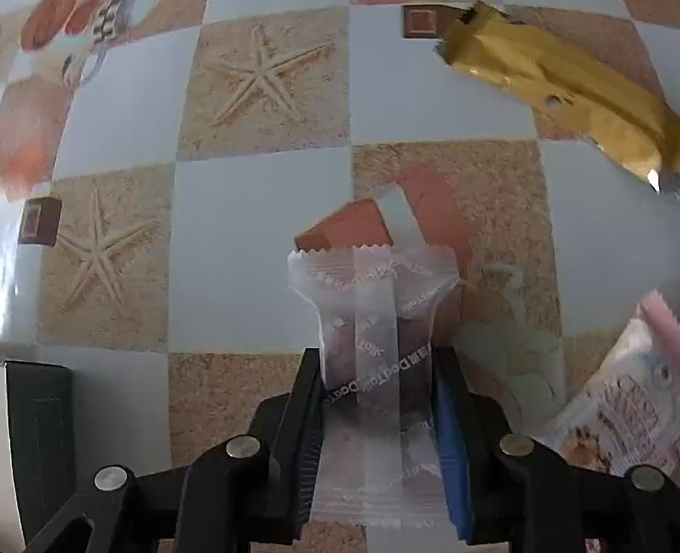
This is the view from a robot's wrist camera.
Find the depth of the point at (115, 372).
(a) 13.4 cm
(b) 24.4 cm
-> a
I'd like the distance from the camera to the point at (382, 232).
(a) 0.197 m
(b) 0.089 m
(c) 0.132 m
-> c
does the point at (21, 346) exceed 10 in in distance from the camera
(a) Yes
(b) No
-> b
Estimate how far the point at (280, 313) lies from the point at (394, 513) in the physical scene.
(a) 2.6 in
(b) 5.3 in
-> a
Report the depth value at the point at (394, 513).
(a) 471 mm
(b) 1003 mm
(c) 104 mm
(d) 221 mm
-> c
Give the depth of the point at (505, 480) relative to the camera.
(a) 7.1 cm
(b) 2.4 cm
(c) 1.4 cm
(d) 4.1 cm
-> a
